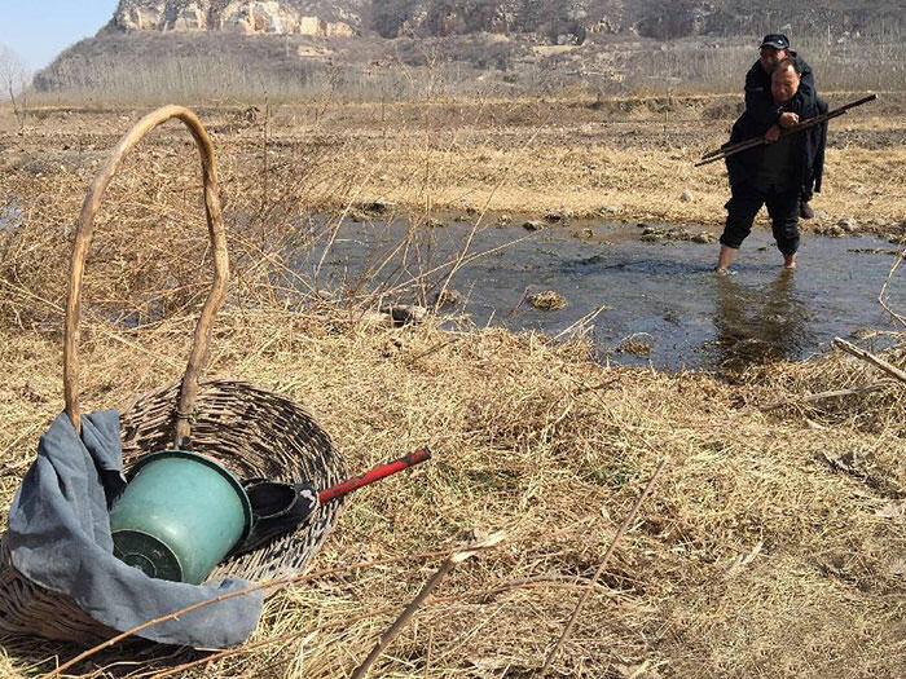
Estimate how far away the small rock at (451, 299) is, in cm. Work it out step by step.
Opposite edges: (433, 299), (464, 298)
Physical size ≈ 26.6 cm
Size in the image = √((464 − 433)² + (299 − 298)²) = 31 px
Focal length ≈ 880 px
Distance = focal length × physical size / size in the image = 880 × 26.6 / 31 = 755.1 cm
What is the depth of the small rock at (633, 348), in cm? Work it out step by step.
Opposite edges: (619, 345), (650, 351)
Physical size ≈ 22.9 cm
Size in the image = √((650 − 619)² + (351 − 345)²) = 32 px
Distance = focal length × physical size / size in the image = 880 × 22.9 / 32 = 629.8 cm
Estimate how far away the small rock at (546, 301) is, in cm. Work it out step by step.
Opposite edges: (526, 301), (566, 301)
Physical size ≈ 35.0 cm
Size in the image = 566 − 526 = 40 px
Distance = focal length × physical size / size in the image = 880 × 35.0 / 40 = 770.0 cm
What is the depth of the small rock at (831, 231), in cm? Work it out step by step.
Opposite edges: (817, 232), (847, 233)
Physical size ≈ 37.2 cm
Size in the image = √((847 − 817)² + (233 − 232)²) = 30 px
Distance = focal length × physical size / size in the image = 880 × 37.2 / 30 = 1091.2 cm
